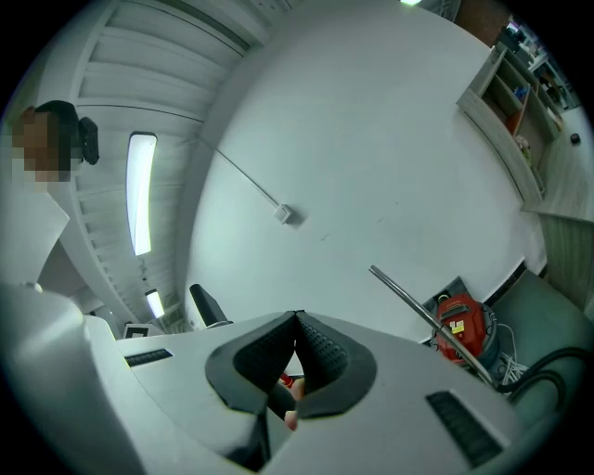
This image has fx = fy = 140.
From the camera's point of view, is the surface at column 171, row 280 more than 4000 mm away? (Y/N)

N

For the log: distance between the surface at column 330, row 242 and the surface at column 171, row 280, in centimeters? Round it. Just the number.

316

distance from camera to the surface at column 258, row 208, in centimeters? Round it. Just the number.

90

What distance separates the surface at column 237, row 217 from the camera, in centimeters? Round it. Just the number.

101

